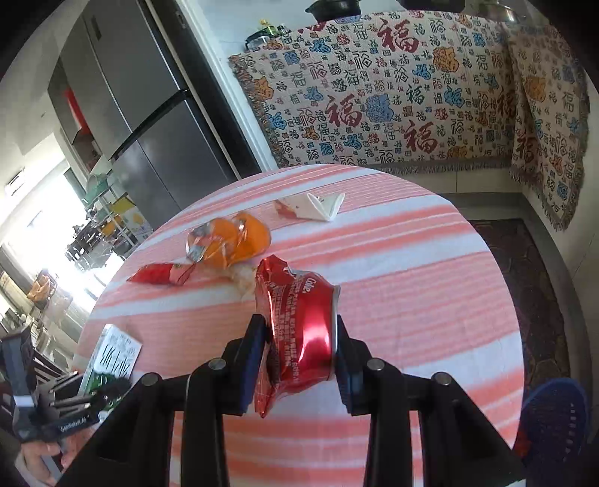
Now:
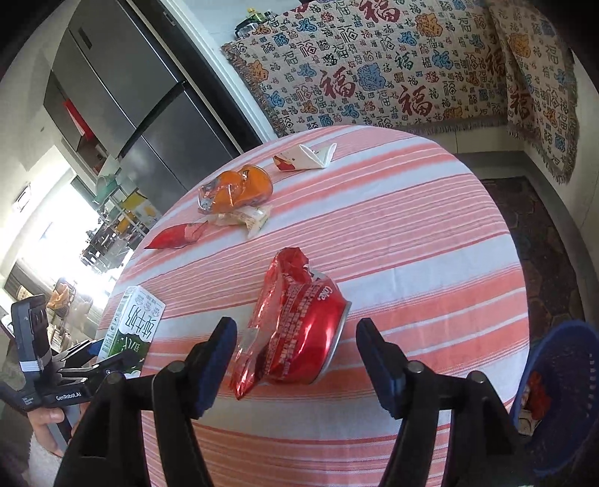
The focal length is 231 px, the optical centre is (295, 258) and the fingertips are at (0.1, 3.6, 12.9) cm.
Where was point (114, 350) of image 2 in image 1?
[91, 387]
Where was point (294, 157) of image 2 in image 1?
[298, 205]
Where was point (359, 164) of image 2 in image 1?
[369, 224]
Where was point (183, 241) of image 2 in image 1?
[167, 282]
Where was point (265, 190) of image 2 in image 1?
[262, 247]
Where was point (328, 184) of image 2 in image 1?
[333, 246]
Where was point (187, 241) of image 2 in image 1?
[171, 283]
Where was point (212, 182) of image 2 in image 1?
[203, 227]
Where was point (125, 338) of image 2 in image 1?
[100, 377]
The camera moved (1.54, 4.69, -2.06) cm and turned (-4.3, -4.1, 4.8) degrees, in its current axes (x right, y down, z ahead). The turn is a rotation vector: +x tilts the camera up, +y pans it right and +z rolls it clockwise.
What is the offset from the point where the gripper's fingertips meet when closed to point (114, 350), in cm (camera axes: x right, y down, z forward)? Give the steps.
Match in image 1: (91, 387)
Lens distortion: too large to triangulate
Estimated depth ≈ 17.9 cm
Right of the camera ≈ -19.9 cm
Down from the camera ≈ 10.1 cm
Offset = (right, down, depth) - fingertips = (-19.9, 10.1, 17.9) - (0.1, 3.6, 12.9) = (-20.0, 6.5, 5.0) cm
If I closed now, would that point be between the fingertips? no
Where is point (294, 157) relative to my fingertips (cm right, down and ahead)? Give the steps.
Match in image 1: (298, 205)
Lens distortion: too large to triangulate
Estimated depth ≈ 25.6 cm
Right of the camera ≈ -0.1 cm
Down from the camera ≈ -12.0 cm
Offset = (right, down, depth) - fingertips = (-0.1, -12.0, 25.6) - (0.1, 3.6, 12.9) = (-0.2, -15.6, 12.7) cm
If I closed now, would that point be between the fingertips? no
